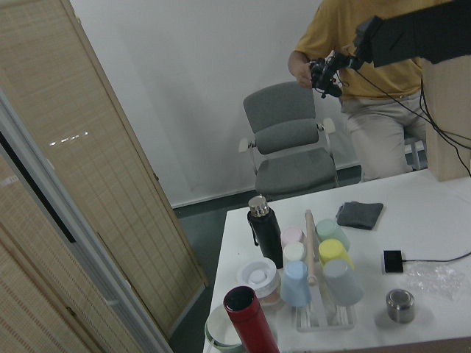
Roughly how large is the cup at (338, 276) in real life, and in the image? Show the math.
Physical size ≈ 10.6 cm
Endpoints: (330, 260), (353, 304)
Size in the image = √((353 − 330)² + (304 − 260)²) = 50 px
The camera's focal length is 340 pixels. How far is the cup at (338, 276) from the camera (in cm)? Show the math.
Depth = focal length × physical size / size in the image = 340 × 10.6 / 50 = 72.1 cm
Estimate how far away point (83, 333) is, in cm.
117.1
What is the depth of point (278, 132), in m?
2.18
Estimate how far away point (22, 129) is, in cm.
84.9
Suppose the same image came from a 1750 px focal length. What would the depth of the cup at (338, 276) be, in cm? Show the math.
Depth = focal length × physical size / size in the image = 1750 × 10.6 / 50 = 371.0 cm
